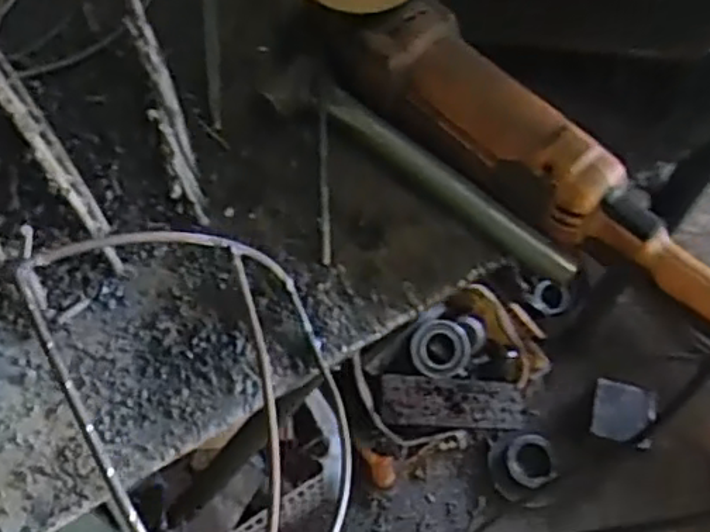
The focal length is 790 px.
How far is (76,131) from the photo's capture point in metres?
0.543

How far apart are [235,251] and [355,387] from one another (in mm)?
766

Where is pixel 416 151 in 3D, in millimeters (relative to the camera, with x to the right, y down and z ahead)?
(40, -75, 515)

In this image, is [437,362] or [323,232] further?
[437,362]

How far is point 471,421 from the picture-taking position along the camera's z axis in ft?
3.776

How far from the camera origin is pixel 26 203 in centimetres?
50.8

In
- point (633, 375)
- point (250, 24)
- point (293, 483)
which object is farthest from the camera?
point (633, 375)

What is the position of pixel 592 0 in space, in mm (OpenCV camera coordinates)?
(182, -204, 599)

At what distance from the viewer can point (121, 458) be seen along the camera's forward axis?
1.416 feet

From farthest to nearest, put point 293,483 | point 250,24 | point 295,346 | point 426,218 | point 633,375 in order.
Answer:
1. point 633,375
2. point 293,483
3. point 250,24
4. point 426,218
5. point 295,346

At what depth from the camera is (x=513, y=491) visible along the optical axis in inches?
49.49

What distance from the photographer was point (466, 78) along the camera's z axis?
1.609 feet

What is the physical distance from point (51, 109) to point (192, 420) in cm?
25.1

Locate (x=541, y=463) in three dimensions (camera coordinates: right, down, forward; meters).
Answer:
(0.300, 0.319, 1.257)

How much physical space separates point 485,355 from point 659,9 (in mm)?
735

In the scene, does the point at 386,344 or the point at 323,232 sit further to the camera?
the point at 386,344

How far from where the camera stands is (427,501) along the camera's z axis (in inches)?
50.35

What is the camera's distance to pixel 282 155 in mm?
534

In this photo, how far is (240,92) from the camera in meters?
0.552

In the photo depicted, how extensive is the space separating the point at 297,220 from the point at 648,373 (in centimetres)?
101.3

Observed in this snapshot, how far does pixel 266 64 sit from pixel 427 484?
2.919 ft

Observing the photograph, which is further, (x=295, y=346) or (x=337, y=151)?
(x=337, y=151)

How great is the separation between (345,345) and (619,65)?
0.299 metres
